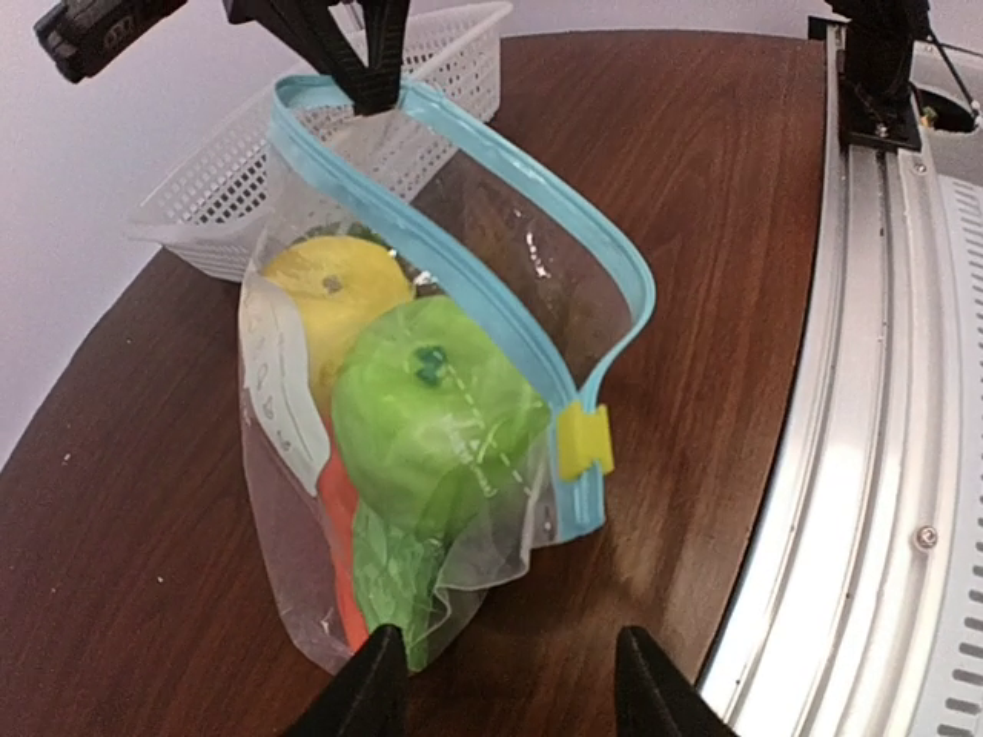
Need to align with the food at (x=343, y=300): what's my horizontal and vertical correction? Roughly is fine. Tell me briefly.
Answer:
58 millimeters to the left and 42 millimeters up should do it.
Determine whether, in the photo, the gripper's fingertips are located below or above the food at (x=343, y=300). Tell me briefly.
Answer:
In the photo, the gripper's fingertips are below the food at (x=343, y=300).
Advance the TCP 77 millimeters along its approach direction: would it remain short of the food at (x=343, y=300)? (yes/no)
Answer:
Yes.
